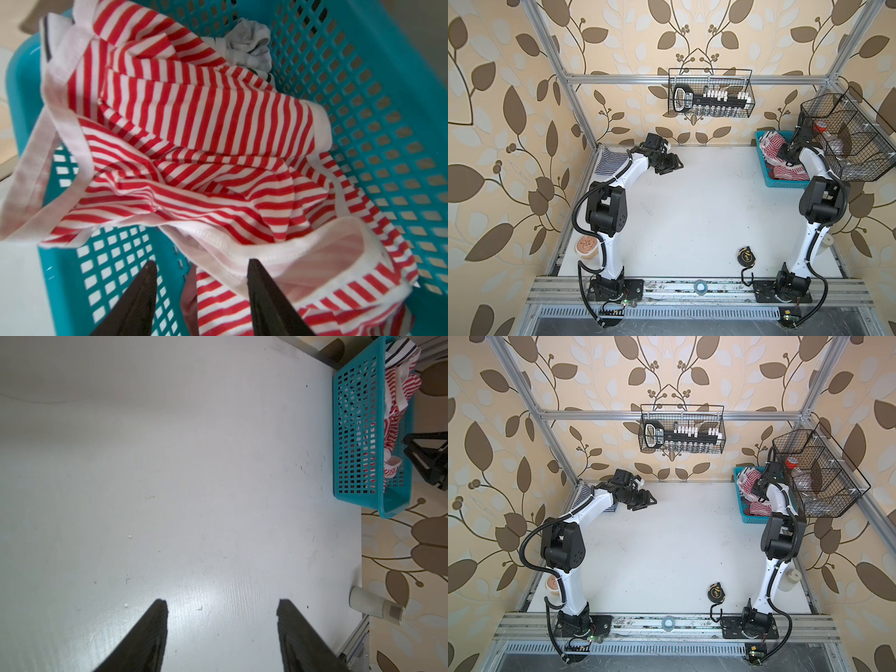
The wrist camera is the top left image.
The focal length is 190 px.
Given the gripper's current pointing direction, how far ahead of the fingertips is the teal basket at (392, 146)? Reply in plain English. The approach-axis offset between the TCP and the teal basket at (392, 146) is 0.054 m.
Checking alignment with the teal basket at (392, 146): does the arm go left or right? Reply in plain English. Relative to my fingers, the teal basket at (392, 146) is on my right.
